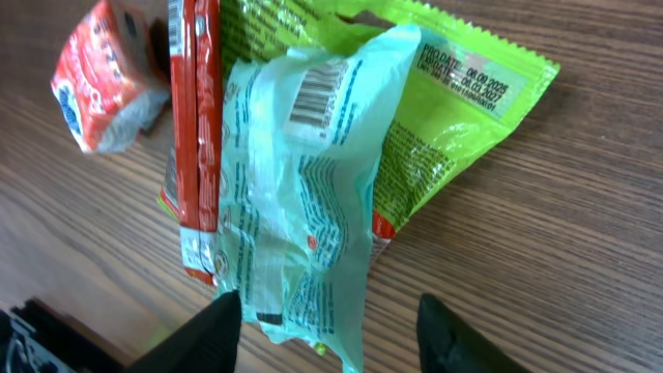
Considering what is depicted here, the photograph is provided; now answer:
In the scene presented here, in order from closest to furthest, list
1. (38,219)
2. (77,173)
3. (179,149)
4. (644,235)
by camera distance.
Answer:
(644,235)
(179,149)
(77,173)
(38,219)

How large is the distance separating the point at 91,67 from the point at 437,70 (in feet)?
0.541

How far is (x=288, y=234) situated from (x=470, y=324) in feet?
0.343

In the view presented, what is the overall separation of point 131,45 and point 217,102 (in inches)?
2.49

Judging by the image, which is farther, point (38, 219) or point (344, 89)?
point (38, 219)

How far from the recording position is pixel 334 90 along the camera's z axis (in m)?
0.103

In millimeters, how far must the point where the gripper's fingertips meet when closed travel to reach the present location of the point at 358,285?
29

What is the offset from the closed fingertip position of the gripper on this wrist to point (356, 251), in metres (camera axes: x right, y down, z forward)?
(0.010, -0.012, 0.023)

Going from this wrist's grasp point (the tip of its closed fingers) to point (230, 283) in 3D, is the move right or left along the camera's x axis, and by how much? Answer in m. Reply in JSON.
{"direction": "left", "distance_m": 0.039}

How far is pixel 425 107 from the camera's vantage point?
0.403 ft

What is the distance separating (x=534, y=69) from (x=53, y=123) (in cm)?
32.1

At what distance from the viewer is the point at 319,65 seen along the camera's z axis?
0.108 m

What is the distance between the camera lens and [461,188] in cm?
14.5

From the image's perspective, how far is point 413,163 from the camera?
0.130 m

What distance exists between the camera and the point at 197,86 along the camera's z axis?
0.153 metres

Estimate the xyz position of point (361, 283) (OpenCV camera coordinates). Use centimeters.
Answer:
(1.2, 3.6, 12.2)

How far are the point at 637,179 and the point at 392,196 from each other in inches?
3.43

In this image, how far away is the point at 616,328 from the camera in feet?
0.442

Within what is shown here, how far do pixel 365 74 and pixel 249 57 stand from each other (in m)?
0.070

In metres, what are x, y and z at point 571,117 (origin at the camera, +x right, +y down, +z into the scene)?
(0.089, -0.025, 0.123)

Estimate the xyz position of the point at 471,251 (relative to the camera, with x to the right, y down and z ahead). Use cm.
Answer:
(6.5, 3.0, 15.1)

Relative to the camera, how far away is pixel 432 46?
0.113m

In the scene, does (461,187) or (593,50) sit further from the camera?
(461,187)

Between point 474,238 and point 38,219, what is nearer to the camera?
point 474,238

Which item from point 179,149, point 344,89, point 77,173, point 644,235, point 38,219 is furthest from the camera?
point 38,219

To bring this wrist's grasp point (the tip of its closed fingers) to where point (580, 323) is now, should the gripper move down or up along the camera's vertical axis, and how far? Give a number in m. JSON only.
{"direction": "down", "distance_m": 0.023}

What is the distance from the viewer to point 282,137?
10.7cm
